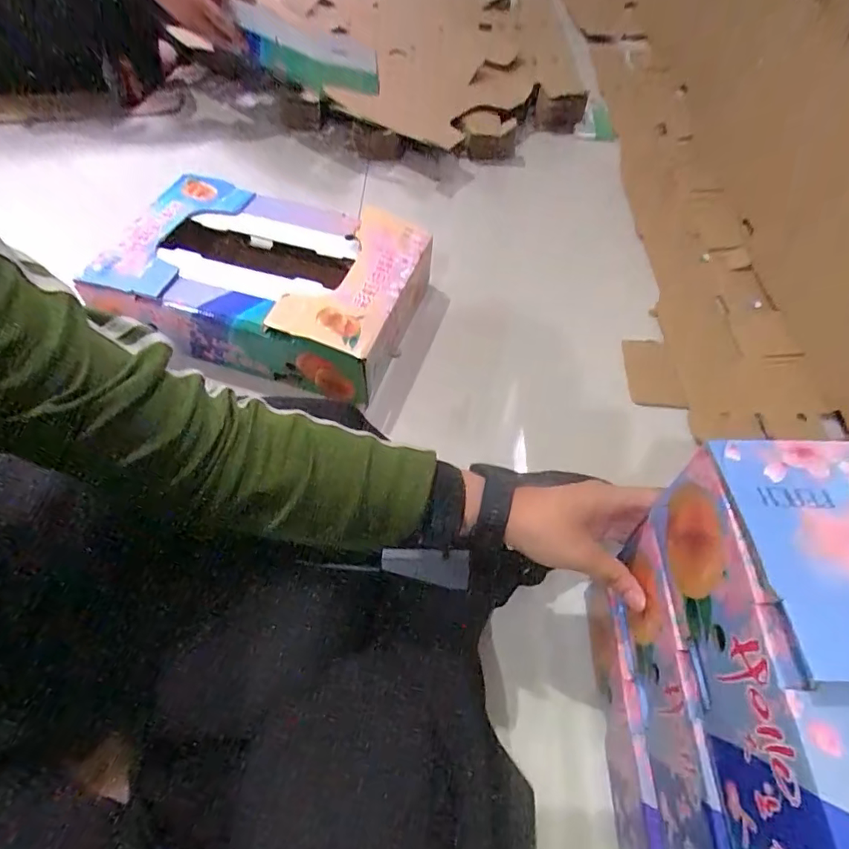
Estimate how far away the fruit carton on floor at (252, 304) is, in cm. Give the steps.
Opposite edges: (88, 264), (398, 353)
Physical size: about 42.8 cm
Size in pixels = sqrt((398 - 88)^2 + (353 - 264)^2) = 323 px
Focal length: about 520 px
Depth = focal length * physical size / size in pixels = 520 * 42.8 / 323 = 68.9 cm
